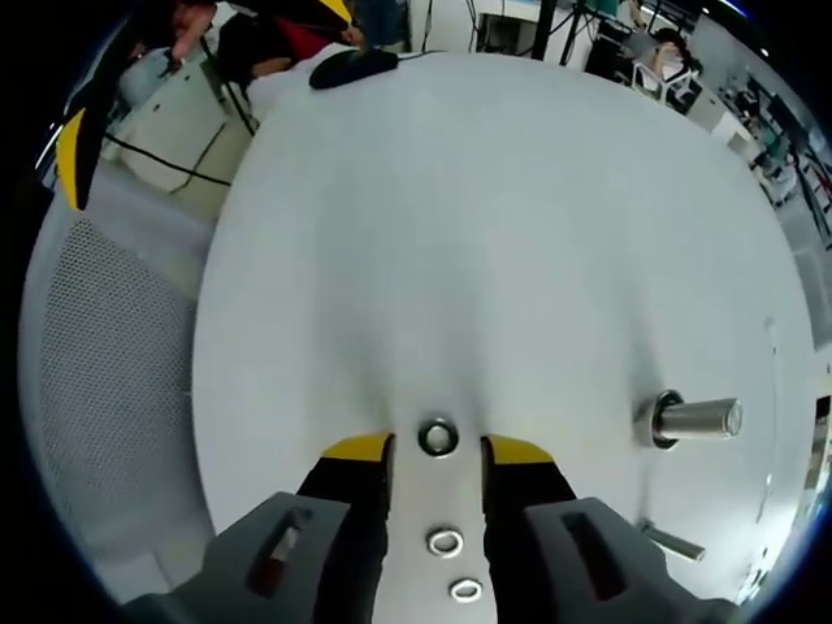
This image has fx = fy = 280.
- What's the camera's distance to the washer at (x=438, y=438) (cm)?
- 11.8 cm.
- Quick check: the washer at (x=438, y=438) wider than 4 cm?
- Nope.
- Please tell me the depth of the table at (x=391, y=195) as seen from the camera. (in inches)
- 6.2 in.
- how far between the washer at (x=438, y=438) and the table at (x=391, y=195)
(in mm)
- 140 mm.
